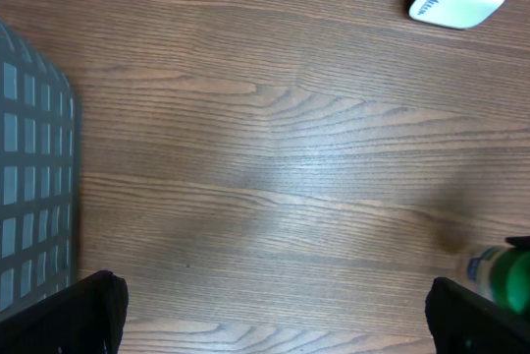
Operator: What direction, left or right, puts the gripper in line with the green lid at (x=526, y=295)? Return JSON.
Robot: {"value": "right"}
Operator: Camera distance of the green lid at (x=526, y=295) in cm? Return JSON.
Robot: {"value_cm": 26.6}
